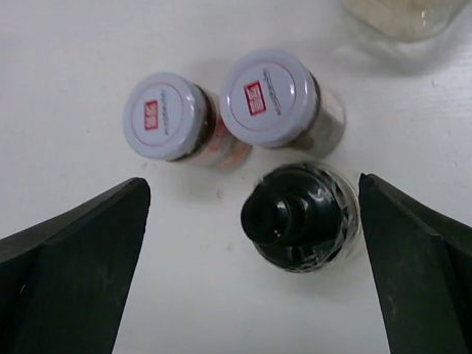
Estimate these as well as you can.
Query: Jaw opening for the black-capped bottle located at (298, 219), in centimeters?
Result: 5.8 centimetres
